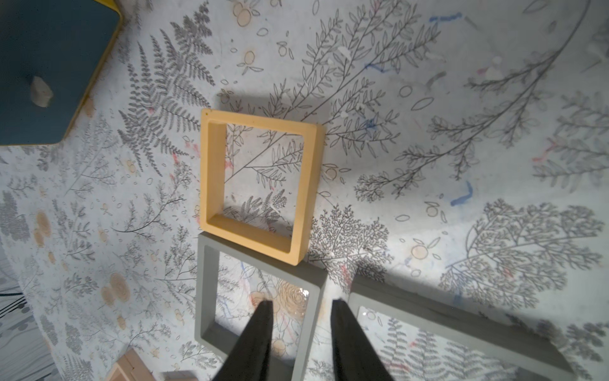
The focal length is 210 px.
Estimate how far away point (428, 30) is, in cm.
11.3
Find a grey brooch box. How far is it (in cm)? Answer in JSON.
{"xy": [305, 275], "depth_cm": 15.2}
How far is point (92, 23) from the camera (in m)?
0.176
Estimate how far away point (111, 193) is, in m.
0.247
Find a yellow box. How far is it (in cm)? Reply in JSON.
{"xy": [288, 250], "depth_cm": 15.2}
